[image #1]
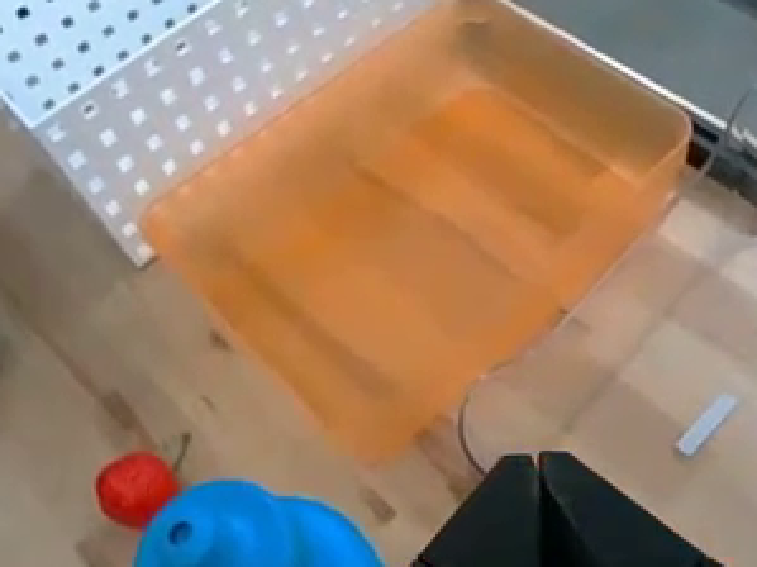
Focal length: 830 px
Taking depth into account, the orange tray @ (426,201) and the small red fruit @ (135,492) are 24.0 cm apart.
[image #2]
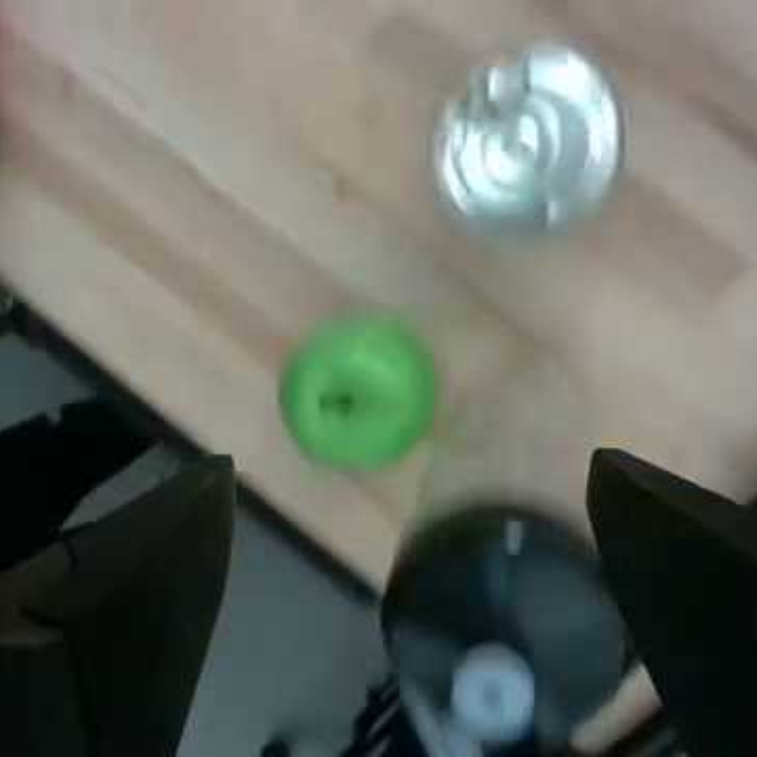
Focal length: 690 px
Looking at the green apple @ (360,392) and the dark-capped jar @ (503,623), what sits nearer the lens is the dark-capped jar.
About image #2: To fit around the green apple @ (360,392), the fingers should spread 7.7 cm.
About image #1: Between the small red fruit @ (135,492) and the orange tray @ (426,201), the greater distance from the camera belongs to the orange tray.
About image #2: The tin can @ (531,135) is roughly 8.1 cm across.
